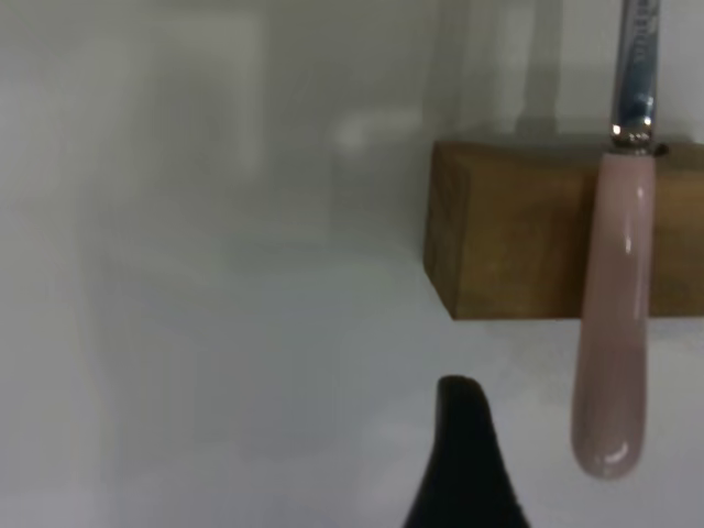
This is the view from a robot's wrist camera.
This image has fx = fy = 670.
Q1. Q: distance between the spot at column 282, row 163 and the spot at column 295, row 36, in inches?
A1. I get 1.1 inches.

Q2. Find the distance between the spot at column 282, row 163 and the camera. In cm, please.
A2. Close to 15.9 centimeters.

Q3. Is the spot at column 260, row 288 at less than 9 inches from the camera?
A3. Yes

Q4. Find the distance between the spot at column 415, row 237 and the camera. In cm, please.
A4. It's about 16.8 centimeters away.

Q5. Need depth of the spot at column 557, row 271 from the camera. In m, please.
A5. Looks like 0.134 meters.

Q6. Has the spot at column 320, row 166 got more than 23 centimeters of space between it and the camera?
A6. No

